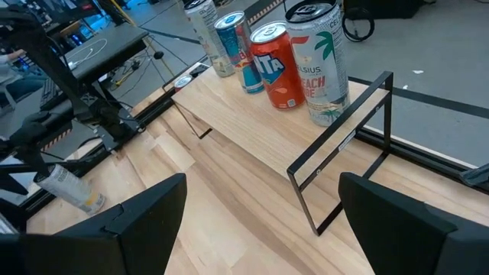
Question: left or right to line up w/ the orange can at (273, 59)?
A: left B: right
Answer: B

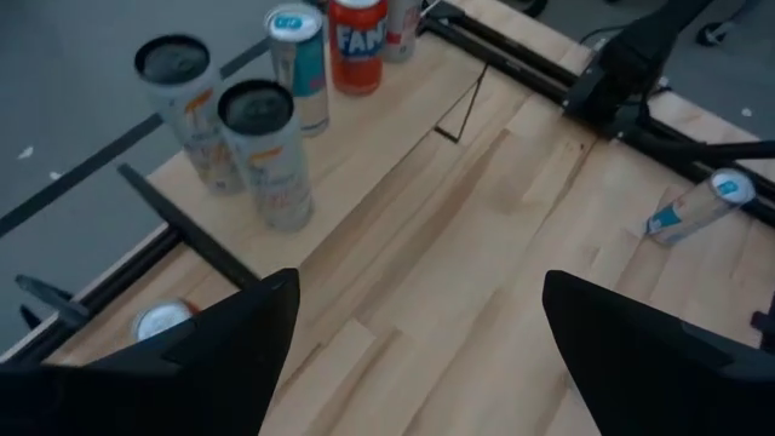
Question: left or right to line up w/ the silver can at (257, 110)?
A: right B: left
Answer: B

